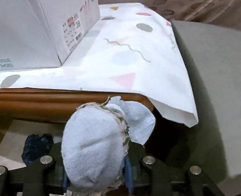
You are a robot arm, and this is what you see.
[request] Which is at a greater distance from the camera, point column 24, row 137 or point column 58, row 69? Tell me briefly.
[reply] Farther: point column 24, row 137
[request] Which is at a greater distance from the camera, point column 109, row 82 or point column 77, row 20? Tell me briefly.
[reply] Farther: point column 77, row 20
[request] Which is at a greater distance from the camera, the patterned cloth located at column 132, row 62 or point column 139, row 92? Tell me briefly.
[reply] Farther: the patterned cloth located at column 132, row 62
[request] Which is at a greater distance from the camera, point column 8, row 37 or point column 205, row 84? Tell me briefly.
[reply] Farther: point column 205, row 84
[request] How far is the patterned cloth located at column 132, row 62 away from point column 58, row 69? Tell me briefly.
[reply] Looks like 9.0 cm.
